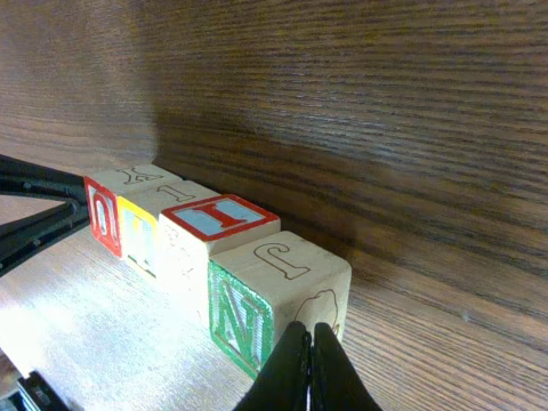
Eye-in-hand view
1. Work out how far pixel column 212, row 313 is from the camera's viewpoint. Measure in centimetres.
Maybe 11.5 cm.
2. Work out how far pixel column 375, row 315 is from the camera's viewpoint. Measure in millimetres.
It's 120 mm away.
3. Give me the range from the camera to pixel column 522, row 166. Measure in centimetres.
About 8.1 cm from the camera.
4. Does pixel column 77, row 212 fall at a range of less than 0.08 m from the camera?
no
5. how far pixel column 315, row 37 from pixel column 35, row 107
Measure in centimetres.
approx 24.0 cm
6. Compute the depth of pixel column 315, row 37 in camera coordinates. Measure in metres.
0.109 m or so.
